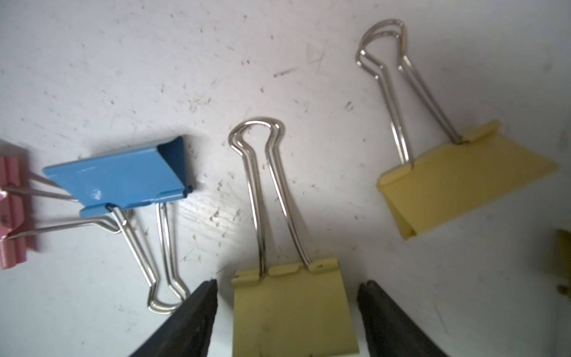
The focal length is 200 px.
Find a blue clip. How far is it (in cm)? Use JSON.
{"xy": [137, 177], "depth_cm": 8.3}
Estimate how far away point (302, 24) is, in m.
0.09
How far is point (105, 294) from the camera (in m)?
0.11
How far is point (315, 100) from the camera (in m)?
0.09
